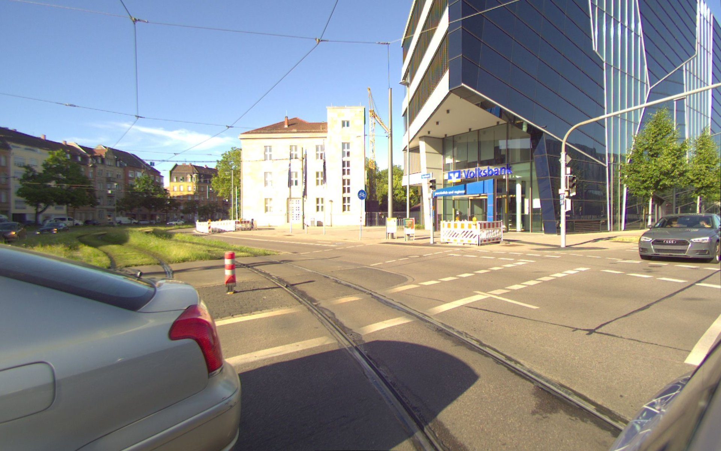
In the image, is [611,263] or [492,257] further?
[492,257]

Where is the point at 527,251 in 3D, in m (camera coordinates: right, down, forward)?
(6.24, 1.05, 13.51)

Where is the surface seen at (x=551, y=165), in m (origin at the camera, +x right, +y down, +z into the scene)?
(12.44, -3.43, 23.73)

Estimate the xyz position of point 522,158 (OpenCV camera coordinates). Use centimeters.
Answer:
(1254, -449, 2796)

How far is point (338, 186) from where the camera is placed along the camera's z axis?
1958 inches

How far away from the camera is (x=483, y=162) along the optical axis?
30893mm

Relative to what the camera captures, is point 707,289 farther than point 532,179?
No

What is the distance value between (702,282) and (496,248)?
7598 millimetres

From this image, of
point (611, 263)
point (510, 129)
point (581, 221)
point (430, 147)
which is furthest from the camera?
point (430, 147)

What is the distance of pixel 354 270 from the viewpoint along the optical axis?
1021 centimetres

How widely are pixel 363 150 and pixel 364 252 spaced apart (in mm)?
35909

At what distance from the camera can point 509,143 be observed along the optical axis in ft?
94.8

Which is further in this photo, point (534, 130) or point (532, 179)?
point (532, 179)

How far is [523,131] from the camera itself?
2830 cm

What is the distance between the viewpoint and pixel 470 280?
26.7ft

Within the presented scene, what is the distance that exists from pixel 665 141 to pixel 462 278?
20.3 meters

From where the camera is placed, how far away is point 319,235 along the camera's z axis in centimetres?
2509

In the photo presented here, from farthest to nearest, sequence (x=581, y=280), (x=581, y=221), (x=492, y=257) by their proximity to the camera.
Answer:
(x=581, y=221) > (x=492, y=257) > (x=581, y=280)

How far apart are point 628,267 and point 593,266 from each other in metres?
0.74

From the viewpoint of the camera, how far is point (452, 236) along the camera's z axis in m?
18.1

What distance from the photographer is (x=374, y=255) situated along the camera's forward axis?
14.0 m

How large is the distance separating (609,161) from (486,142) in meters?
9.09

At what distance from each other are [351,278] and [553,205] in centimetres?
2023
